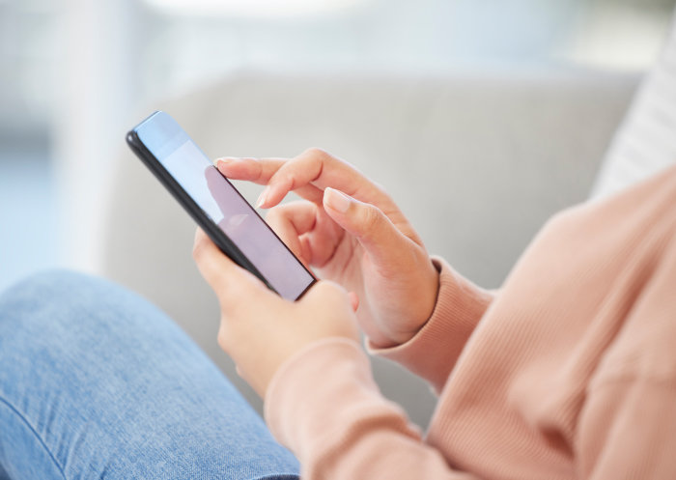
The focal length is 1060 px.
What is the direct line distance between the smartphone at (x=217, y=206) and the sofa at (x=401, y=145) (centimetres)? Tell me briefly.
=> Between the smartphone at (x=217, y=206) and the sofa at (x=401, y=145), the distance is 37.1 centimeters.
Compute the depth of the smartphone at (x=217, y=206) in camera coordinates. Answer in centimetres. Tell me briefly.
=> Relative to the camera, the smartphone at (x=217, y=206) sits at a depth of 62.0 centimeters.
